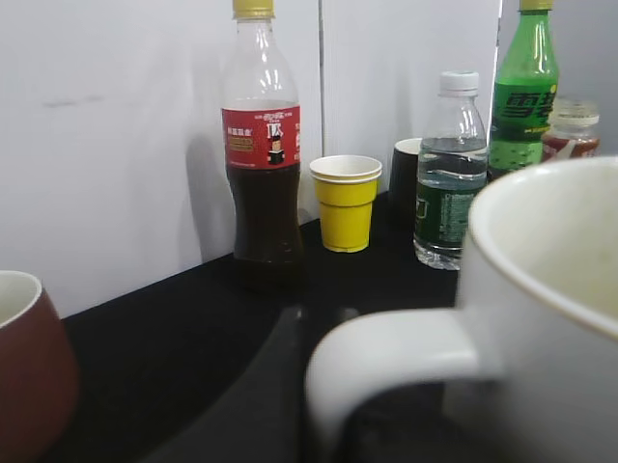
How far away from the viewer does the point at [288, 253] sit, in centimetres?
Around 39.8 centimetres.
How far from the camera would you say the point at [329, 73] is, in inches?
Looks like 20.7 inches.
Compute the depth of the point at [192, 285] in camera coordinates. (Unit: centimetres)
Somewhere near 41.7 centimetres.
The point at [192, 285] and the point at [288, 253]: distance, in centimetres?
About 9.2 centimetres, straight-line.
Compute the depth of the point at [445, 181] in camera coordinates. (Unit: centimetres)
The depth is 41.1 centimetres.
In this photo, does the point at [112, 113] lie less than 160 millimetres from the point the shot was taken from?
No.
